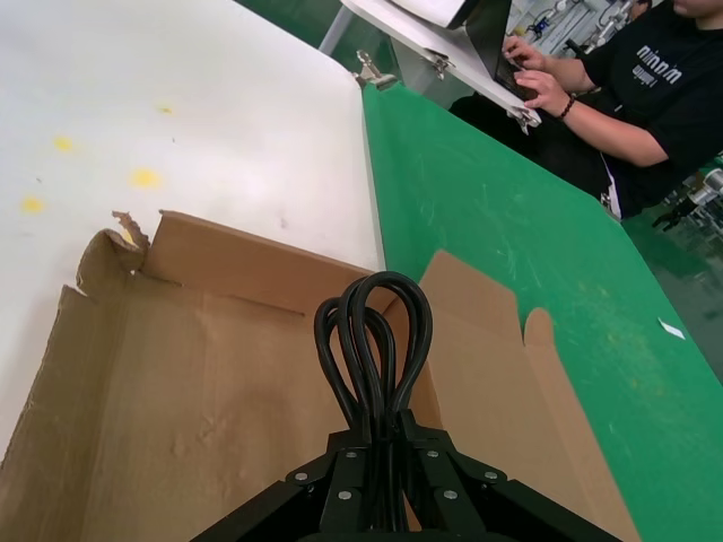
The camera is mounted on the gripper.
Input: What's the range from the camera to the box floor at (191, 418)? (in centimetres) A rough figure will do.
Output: around 24 cm
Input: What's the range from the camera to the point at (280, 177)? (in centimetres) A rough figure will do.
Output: around 41 cm
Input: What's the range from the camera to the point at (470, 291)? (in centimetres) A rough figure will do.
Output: around 38 cm
